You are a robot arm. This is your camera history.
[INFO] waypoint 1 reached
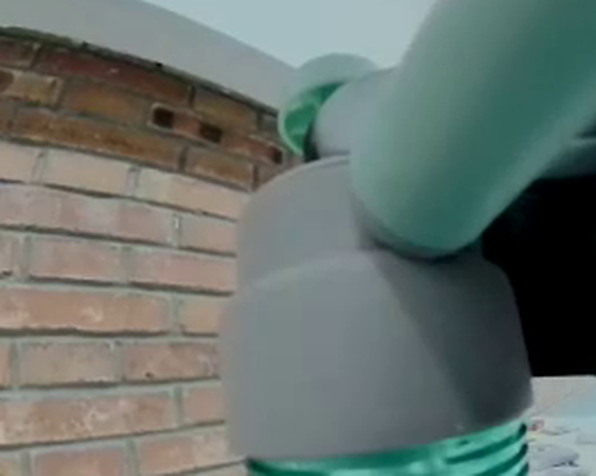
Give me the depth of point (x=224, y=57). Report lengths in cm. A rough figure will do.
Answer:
roughly 51cm
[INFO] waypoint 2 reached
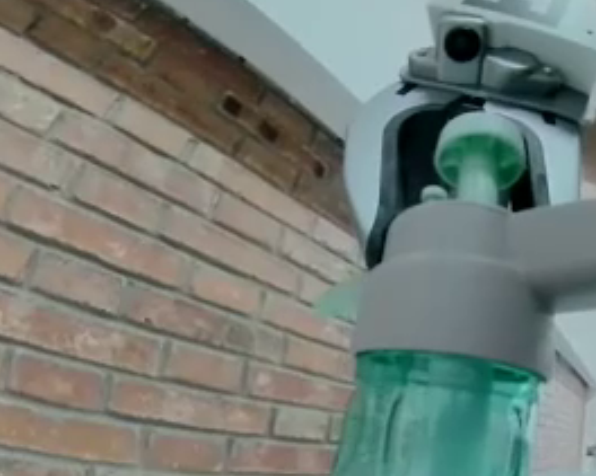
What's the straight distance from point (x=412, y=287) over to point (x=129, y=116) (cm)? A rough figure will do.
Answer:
roughly 53cm
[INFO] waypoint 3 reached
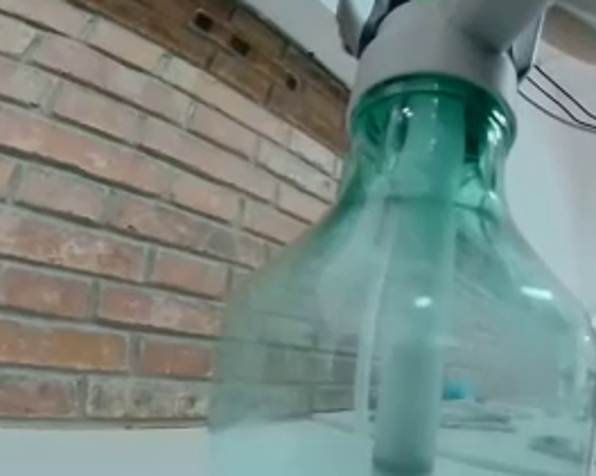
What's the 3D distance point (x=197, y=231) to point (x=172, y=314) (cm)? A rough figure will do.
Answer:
roughly 13cm
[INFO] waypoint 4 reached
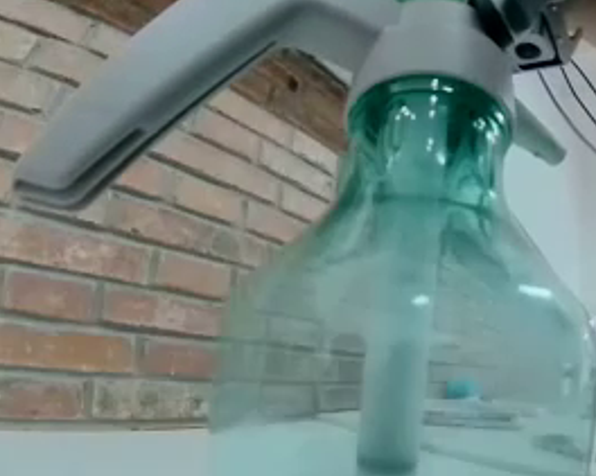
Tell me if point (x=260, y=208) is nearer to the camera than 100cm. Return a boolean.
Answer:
true
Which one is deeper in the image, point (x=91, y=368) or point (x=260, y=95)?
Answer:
point (x=260, y=95)
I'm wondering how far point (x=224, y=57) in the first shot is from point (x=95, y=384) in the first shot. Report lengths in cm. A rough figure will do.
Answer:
roughly 46cm
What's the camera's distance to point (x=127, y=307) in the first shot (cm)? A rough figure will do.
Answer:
roughly 43cm
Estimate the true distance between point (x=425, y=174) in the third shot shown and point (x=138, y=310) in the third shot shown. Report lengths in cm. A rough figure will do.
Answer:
roughly 44cm
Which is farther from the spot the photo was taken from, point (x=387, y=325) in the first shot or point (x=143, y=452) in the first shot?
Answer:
point (x=143, y=452) in the first shot
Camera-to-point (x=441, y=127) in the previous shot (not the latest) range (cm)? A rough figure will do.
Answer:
roughly 11cm
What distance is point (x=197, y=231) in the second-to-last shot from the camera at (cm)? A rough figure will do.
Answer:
roughly 53cm
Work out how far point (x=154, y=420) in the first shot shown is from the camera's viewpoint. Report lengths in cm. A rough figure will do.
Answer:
roughly 39cm
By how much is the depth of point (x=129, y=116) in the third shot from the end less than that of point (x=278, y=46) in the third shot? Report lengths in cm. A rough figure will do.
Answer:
18cm
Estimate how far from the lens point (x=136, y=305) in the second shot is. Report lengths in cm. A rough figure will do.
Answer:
roughly 45cm
